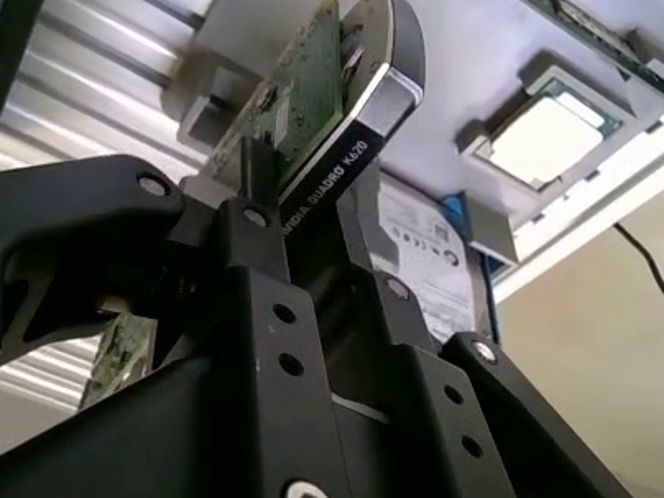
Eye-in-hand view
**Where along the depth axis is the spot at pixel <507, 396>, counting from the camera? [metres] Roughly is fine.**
0.11

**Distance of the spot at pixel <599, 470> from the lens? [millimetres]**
100

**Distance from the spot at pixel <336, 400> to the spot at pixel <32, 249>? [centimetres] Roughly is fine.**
5

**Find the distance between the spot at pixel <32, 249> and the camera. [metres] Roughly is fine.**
0.08

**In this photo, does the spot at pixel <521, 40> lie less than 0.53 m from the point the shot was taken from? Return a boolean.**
True

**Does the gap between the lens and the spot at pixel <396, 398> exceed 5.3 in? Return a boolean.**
False

